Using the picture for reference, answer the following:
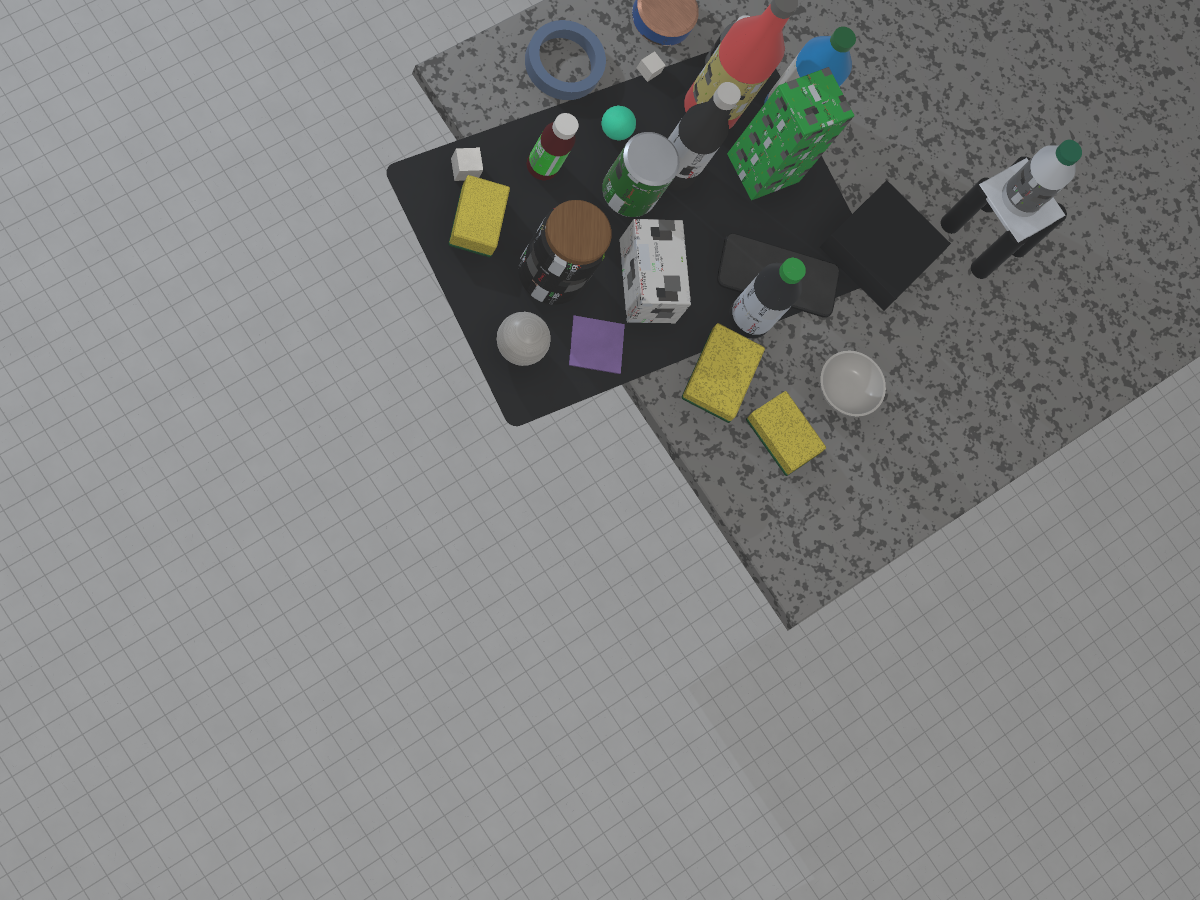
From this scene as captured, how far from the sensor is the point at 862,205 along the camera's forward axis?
10.541 feet

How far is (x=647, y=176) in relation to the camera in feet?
10.064

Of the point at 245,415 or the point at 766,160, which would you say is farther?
the point at 245,415

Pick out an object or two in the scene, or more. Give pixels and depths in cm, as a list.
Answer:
- bowl [852, 383]: 317.7 cm
- ball [523, 338]: 300.6 cm

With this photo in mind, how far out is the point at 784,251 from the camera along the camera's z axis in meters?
3.203

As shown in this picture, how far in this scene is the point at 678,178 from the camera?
3.163m

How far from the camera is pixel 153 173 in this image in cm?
383.1

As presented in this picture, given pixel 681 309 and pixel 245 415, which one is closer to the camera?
pixel 681 309

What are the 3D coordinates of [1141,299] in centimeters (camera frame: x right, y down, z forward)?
(74.0, -20.6, 333.8)

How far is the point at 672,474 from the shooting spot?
3.909 meters

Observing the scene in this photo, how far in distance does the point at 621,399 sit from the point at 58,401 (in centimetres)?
88.5

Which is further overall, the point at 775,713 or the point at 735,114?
the point at 775,713

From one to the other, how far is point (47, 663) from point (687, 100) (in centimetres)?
124.7

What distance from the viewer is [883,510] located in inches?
123.55

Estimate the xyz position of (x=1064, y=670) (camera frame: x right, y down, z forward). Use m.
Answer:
(0.758, 0.360, 3.987)

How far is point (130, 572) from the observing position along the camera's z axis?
363.1 cm

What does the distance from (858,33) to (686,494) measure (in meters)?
0.878

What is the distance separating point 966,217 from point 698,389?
45.3cm
